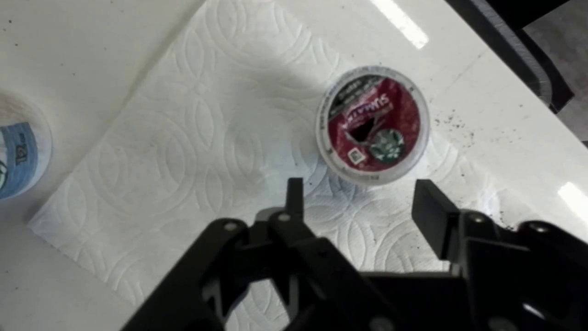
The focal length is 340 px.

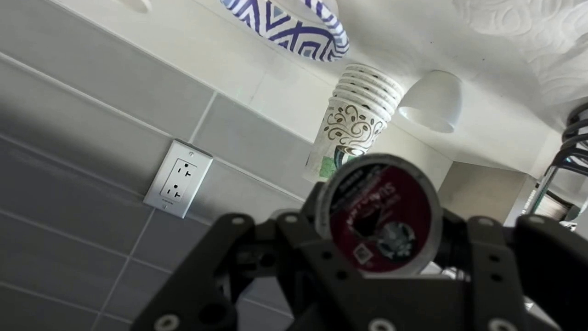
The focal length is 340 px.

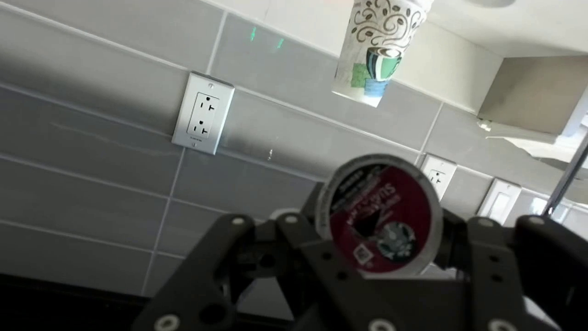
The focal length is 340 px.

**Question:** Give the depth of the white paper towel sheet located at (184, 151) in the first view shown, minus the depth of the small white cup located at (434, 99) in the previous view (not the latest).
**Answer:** -147 mm

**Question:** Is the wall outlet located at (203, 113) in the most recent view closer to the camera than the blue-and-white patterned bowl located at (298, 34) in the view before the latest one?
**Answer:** No

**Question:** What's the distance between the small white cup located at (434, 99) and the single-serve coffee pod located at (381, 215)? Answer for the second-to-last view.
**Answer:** About 234 mm

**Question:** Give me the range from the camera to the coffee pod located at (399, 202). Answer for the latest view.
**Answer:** About 136 mm

